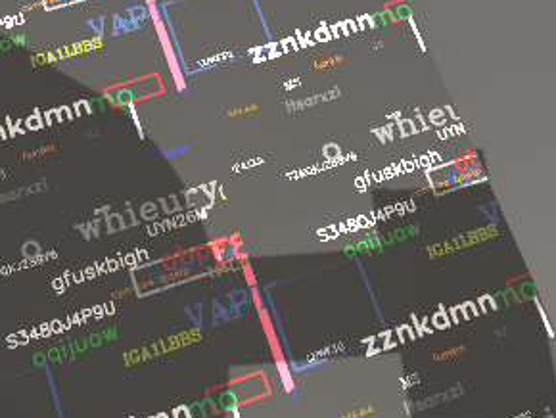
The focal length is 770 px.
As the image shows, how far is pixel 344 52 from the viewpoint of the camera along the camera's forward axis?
155 millimetres

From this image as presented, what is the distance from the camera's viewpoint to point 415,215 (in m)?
0.150

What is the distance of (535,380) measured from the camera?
0.147 m

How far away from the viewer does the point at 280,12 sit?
15.5 cm

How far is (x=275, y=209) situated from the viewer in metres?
0.146

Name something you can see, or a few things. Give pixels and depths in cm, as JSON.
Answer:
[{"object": "book", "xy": [66, 208], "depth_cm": 14.0}]

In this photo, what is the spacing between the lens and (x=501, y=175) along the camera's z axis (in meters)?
0.165

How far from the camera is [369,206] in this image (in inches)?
5.87
